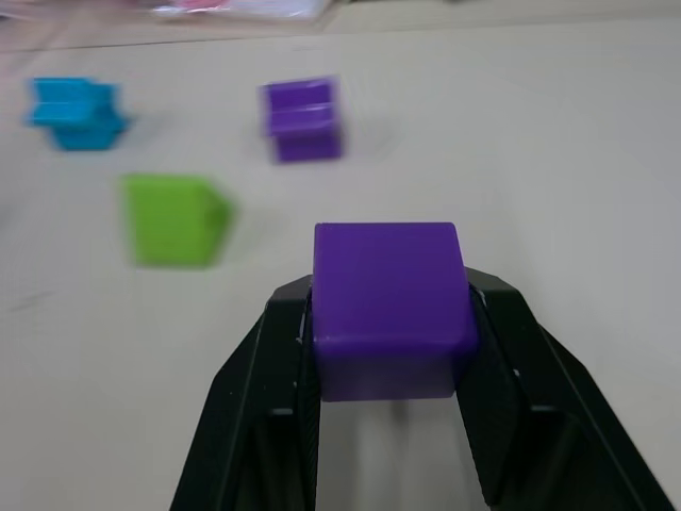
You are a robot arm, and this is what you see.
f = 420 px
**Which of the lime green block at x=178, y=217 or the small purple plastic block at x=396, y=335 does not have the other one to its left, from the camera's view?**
The lime green block.

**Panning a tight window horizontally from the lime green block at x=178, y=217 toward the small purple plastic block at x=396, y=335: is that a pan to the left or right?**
Right.

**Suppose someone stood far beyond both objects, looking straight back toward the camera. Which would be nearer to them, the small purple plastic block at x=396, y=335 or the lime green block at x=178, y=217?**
The lime green block.

